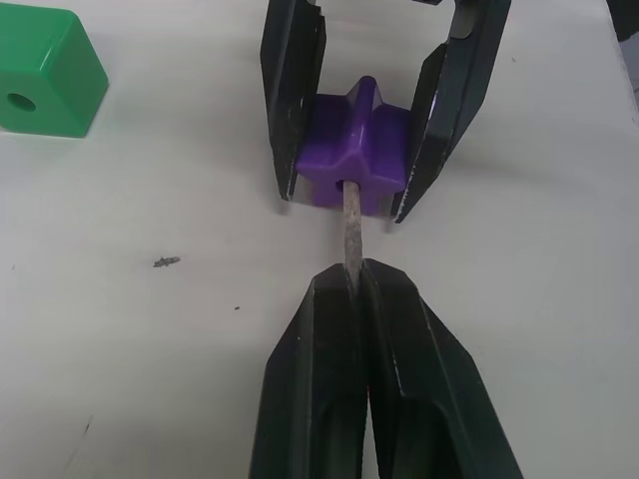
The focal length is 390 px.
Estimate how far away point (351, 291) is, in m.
0.078
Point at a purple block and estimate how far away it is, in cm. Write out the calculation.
Pixel: (355, 139)
Endpoints: (306, 134), (405, 152)
Size in the image = sqrt((405 - 306)^2 + (152 - 134)^2) = 101 px
Physical size: about 2.9 cm
Distance = focal length * physical size / size in the image = 390 * 2.9 / 101 = 11.2 cm
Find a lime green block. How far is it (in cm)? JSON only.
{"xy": [54, 82], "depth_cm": 11.5}
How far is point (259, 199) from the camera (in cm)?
12.5
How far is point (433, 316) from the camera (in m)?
0.071
